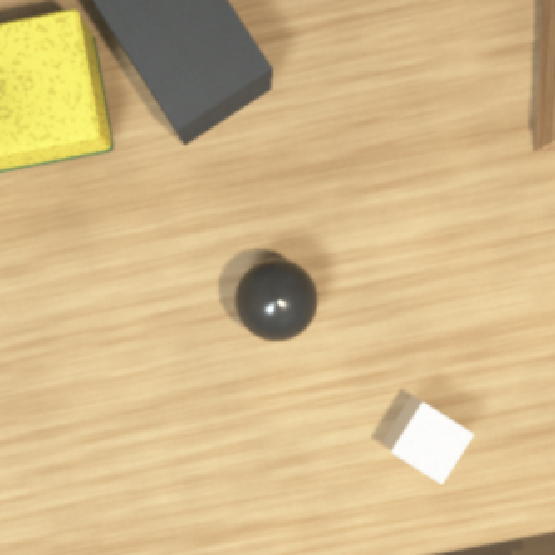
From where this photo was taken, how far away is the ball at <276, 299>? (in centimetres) Approx. 36.9 centimetres
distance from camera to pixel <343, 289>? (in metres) Approx. 0.413 metres
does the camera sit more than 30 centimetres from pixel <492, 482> Yes
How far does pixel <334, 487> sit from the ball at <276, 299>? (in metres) Approx. 0.114 metres
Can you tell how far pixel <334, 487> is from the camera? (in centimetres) Approx. 41.0 centimetres
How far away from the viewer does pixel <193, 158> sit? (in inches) Approx. 16.3 inches
